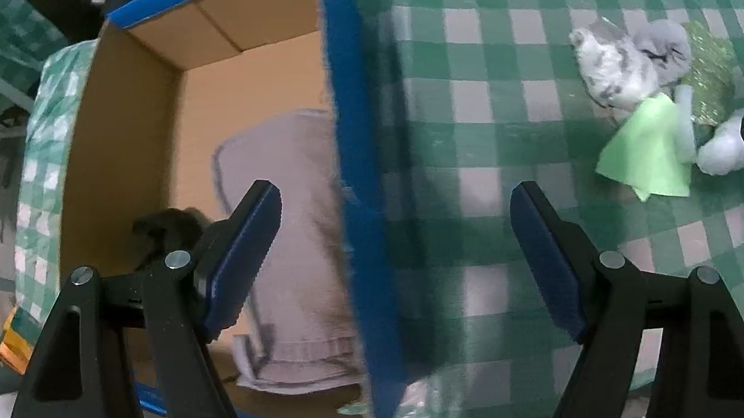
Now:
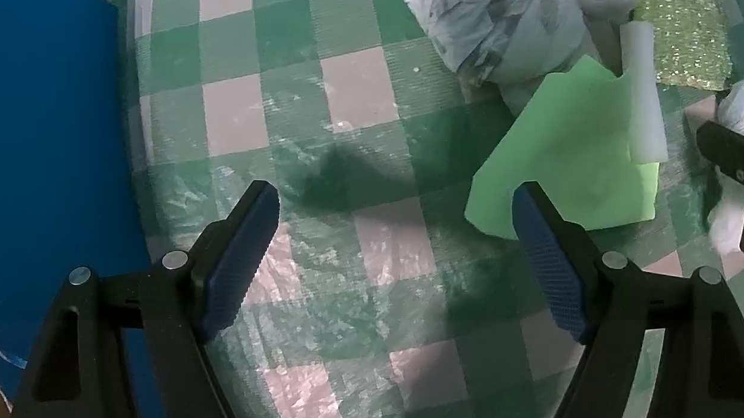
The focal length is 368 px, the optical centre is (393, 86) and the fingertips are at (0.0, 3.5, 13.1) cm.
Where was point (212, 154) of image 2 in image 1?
[457, 121]
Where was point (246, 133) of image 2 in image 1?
[478, 113]
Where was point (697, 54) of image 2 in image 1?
[715, 107]
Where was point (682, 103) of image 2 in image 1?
[705, 134]
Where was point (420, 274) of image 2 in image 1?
[568, 206]
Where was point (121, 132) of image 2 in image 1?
[370, 98]
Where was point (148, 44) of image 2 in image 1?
[410, 46]
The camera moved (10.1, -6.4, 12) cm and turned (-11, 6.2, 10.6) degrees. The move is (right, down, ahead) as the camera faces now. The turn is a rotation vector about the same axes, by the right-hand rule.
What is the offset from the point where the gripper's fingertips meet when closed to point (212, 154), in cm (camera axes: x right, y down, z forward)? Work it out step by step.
In image 1: (457, 121)
Lens distortion: too large to triangulate
Estimated depth ≈ 15.5 cm
Right of the camera ≈ -8.4 cm
Down from the camera ≈ 3.2 cm
Offset = (right, down, depth) - fingertips = (-8.4, 3.2, 15.5) - (0.0, 3.5, 13.1) = (-8.4, -0.3, 2.4) cm
Would closing now pinch that exact spot? no
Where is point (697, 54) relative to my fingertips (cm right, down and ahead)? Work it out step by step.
In image 1: (715, 107)
Lens distortion: too large to triangulate
Estimated depth ≈ 15.1 cm
Right of the camera ≈ 16.7 cm
Down from the camera ≈ -1.8 cm
Offset = (right, down, depth) - fingertips = (16.7, -1.8, 15.1) - (0.0, 3.5, 13.1) = (16.7, -5.3, 2.0) cm
Would closing now pinch that exact spot? no
